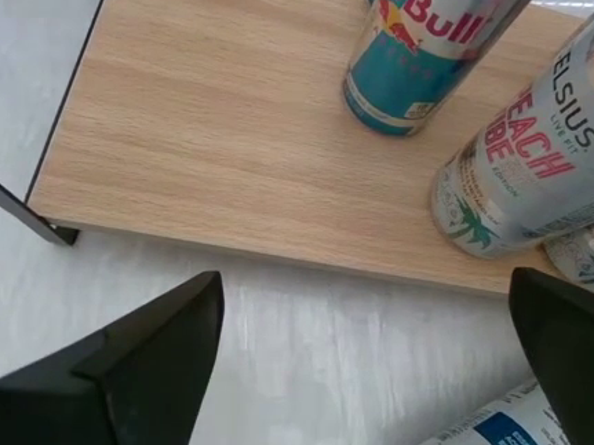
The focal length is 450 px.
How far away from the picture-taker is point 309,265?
20.8 centimetres

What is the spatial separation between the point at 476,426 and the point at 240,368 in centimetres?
11.6

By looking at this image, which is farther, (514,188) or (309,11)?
(309,11)

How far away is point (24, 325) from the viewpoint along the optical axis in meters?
0.219

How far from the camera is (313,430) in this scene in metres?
0.225

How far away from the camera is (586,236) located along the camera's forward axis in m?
0.194

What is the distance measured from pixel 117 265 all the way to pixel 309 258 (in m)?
0.103

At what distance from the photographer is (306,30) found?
0.244 metres

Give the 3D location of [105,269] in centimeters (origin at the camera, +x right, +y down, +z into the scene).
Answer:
(-9.7, 2.4, 23.3)

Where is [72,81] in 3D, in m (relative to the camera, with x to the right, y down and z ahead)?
(-0.105, -0.066, 0.214)

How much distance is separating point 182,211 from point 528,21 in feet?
0.806

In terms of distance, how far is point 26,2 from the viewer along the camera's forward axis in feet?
0.899

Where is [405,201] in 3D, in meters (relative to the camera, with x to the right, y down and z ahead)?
(0.055, -0.010, 0.221)

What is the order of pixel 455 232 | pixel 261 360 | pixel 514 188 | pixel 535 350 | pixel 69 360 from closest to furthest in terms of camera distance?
pixel 69 360 → pixel 535 350 → pixel 514 188 → pixel 455 232 → pixel 261 360

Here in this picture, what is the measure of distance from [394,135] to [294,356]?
0.126 m

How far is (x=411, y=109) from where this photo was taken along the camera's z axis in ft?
0.673

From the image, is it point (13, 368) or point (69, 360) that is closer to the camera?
point (69, 360)

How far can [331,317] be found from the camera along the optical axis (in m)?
0.244

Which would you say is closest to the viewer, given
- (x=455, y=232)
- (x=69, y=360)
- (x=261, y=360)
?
(x=69, y=360)

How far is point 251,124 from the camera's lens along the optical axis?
0.724 ft

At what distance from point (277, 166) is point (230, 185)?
0.080 ft

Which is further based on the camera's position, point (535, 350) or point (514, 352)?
point (514, 352)

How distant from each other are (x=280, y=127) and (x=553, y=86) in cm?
12.5
